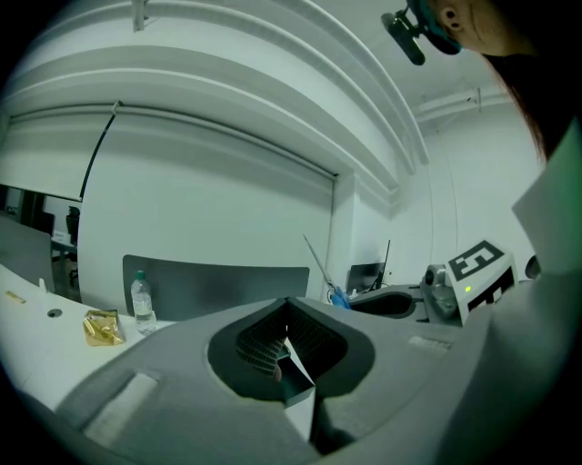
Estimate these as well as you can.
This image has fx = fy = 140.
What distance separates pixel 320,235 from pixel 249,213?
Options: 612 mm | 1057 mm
612 mm
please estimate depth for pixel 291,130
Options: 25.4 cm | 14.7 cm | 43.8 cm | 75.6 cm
75.6 cm
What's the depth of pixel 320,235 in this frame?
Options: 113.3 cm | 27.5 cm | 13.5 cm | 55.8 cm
113.3 cm
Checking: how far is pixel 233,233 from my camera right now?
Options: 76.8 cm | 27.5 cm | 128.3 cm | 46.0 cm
76.8 cm
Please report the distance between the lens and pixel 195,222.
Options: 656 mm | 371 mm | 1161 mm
656 mm
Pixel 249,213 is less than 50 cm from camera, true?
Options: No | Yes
No
